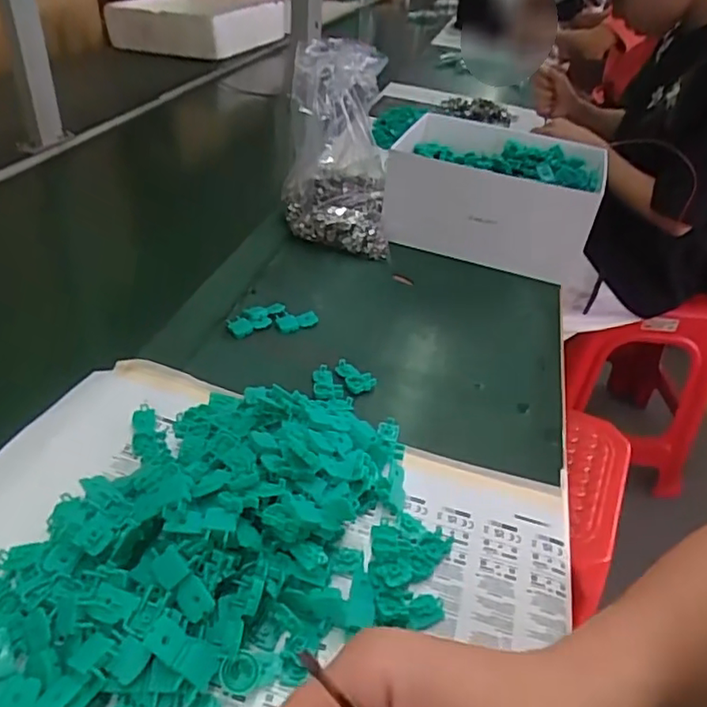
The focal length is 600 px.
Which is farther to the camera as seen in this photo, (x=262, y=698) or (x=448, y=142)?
(x=448, y=142)

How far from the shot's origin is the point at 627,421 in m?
1.64

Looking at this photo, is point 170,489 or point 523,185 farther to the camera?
point 523,185

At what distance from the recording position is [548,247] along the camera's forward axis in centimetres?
73.6

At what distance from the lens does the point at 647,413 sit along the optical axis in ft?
5.37

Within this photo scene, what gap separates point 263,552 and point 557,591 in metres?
0.20

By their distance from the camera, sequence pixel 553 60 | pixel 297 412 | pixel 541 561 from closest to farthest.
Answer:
pixel 541 561
pixel 297 412
pixel 553 60

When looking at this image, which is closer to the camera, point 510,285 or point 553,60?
point 510,285

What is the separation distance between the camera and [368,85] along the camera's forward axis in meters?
0.71

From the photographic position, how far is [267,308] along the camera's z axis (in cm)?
61.9

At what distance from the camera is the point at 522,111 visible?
141.4 cm

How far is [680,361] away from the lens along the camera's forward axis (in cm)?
149.2

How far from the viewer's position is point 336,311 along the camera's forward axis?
0.65m

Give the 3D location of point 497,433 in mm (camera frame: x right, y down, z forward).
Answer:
(127, 71, 528)

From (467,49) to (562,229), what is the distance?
1.27m

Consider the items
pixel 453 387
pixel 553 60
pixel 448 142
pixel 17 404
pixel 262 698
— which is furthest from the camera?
pixel 553 60

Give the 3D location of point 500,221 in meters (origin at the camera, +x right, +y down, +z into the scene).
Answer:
(0.178, -0.160, 0.724)

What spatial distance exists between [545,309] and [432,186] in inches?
7.68

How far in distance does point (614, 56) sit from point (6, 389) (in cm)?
212.6

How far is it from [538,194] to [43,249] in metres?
0.84

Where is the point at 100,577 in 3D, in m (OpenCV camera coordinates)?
(-0.142, 0.126, 0.336)

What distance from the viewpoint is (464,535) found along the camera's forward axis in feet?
1.43

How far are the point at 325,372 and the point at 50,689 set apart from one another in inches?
12.64
